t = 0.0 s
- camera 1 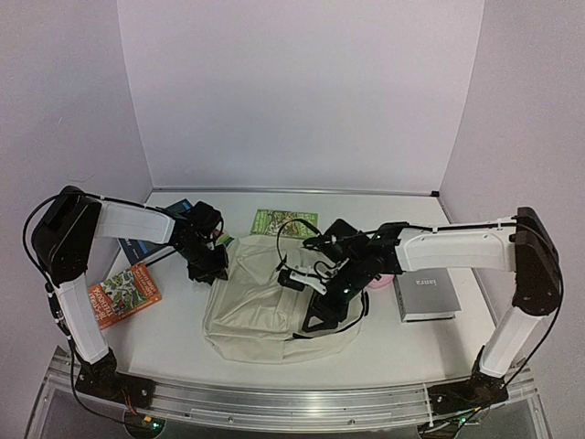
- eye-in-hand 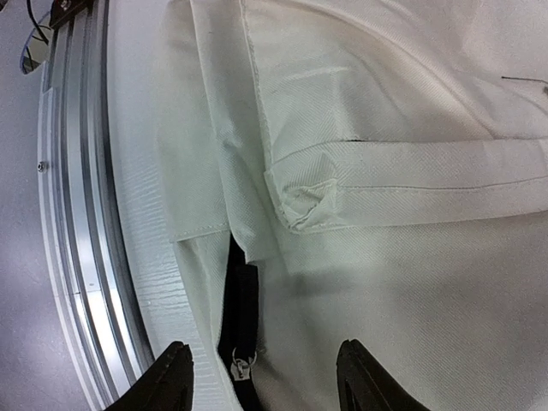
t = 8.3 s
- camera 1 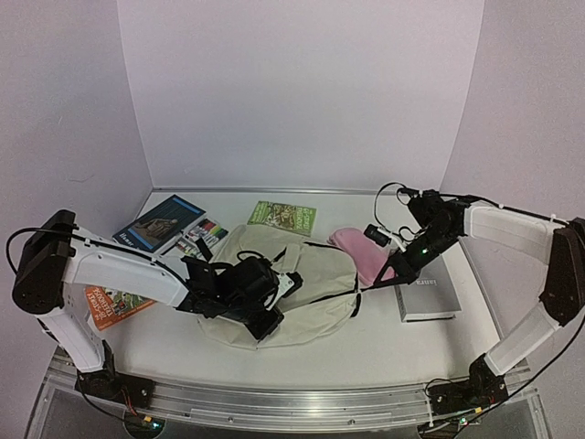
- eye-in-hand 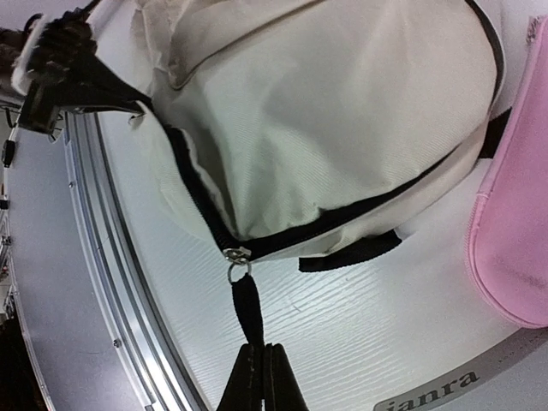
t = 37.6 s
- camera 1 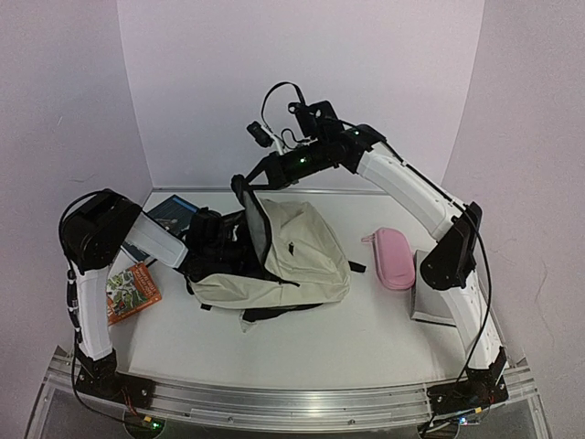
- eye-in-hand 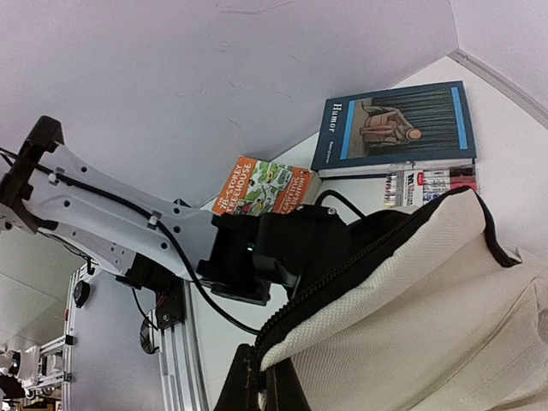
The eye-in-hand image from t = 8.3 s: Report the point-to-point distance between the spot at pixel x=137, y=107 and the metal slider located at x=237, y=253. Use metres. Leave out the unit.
0.156
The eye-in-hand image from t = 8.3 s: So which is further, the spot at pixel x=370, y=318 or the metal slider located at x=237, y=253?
spot at pixel x=370, y=318
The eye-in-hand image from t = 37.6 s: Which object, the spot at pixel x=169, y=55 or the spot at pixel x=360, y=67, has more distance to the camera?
spot at pixel x=360, y=67
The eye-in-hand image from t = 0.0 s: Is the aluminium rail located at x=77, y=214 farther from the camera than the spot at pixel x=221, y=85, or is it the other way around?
aluminium rail located at x=77, y=214
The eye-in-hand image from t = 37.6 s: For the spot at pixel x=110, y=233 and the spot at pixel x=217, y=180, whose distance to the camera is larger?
spot at pixel x=217, y=180
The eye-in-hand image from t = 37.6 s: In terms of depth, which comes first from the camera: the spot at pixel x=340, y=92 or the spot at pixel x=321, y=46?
spot at pixel x=321, y=46
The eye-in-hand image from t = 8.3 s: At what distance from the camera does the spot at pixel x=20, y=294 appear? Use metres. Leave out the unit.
0.521
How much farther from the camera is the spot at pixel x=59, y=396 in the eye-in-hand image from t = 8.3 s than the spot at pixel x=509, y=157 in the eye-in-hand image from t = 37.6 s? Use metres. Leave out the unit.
0.072
